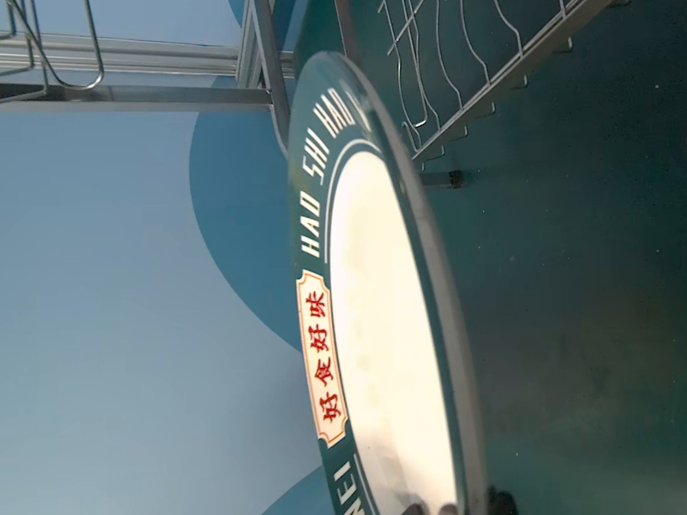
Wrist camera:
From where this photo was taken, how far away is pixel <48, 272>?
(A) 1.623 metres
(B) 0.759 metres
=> (B) 0.759 metres
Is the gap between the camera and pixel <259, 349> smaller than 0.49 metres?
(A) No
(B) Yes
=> (A) No
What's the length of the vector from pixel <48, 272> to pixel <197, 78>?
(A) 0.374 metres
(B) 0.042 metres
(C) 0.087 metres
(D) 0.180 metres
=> (A) 0.374 metres
